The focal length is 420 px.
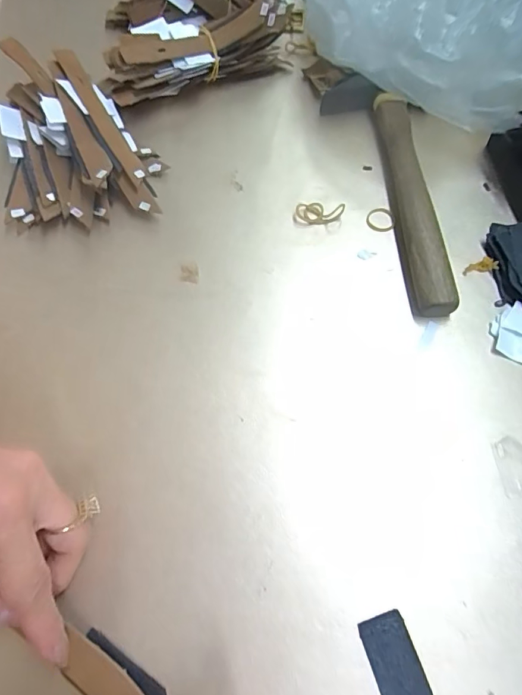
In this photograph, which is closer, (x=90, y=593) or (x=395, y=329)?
(x=90, y=593)

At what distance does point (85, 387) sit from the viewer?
10.21 inches

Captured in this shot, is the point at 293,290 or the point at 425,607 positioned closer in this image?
the point at 425,607

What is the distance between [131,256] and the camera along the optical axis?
0.964 ft

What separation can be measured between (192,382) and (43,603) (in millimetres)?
128

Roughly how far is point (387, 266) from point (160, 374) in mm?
169

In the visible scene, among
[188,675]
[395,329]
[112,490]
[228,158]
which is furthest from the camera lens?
[228,158]

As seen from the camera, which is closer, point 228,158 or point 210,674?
point 210,674

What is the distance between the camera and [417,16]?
0.858 ft

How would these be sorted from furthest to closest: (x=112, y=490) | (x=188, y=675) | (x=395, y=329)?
(x=395, y=329), (x=112, y=490), (x=188, y=675)

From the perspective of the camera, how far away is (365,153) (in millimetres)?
324

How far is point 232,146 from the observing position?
1.086 ft

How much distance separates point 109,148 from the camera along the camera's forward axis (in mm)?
300

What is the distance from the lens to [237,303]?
0.28m

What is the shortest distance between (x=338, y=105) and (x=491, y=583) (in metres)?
0.35

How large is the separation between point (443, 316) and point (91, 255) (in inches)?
9.50

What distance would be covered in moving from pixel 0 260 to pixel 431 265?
29.2 cm

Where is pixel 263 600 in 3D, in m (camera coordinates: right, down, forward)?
(0.001, 0.129, 0.215)

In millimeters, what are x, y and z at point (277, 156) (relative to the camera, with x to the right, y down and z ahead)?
(13, -148, 327)

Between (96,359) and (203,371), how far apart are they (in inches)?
2.77

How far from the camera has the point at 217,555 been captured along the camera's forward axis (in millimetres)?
223

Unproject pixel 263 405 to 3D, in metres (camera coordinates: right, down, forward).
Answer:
(0.001, 0.035, 0.254)

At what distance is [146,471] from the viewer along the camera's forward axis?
0.785 ft
